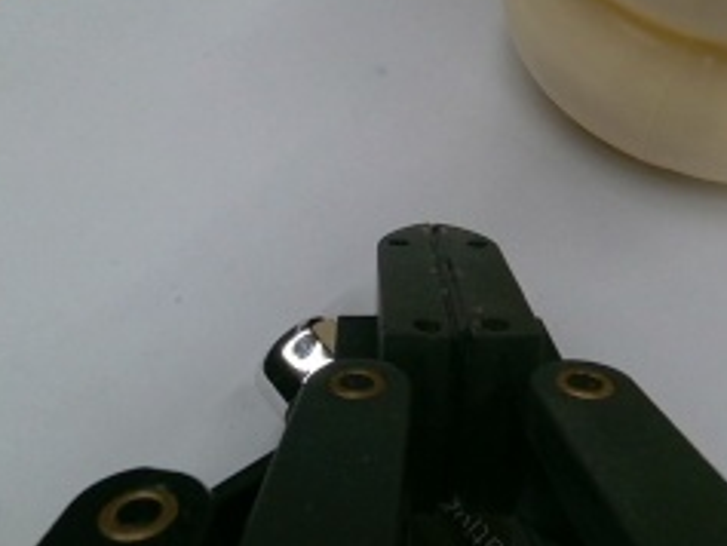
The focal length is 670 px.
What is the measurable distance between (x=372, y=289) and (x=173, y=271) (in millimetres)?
43

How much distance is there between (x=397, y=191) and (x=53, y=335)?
0.255 feet

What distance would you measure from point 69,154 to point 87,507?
12.2 cm

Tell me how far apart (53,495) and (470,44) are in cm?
13.2

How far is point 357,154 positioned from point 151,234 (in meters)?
0.05

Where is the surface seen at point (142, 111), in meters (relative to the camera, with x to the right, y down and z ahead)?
(-0.054, -0.040, 0.167)

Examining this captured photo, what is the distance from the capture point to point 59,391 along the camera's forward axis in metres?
0.13

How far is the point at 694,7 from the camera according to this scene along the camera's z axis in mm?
97

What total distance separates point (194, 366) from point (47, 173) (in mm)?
68

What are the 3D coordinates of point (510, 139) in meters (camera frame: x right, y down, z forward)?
(0.032, -0.029, 0.145)

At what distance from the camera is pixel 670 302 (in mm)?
121

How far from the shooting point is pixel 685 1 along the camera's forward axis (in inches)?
3.82

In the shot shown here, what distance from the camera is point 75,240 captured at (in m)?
0.15

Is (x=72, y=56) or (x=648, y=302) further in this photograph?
(x=72, y=56)

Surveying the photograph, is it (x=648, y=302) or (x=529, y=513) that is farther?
(x=648, y=302)

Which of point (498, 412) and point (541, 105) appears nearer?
point (498, 412)

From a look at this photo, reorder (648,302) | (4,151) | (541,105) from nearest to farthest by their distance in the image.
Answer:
(648,302) < (541,105) < (4,151)

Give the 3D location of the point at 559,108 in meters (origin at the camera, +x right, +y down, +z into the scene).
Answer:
(0.044, -0.036, 0.147)

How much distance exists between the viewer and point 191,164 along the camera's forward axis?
6.15 inches

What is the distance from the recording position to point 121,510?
0.06m

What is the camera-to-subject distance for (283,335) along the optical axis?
4.68 inches

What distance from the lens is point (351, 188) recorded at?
0.15 m

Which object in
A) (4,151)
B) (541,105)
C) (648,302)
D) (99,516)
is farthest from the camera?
(4,151)
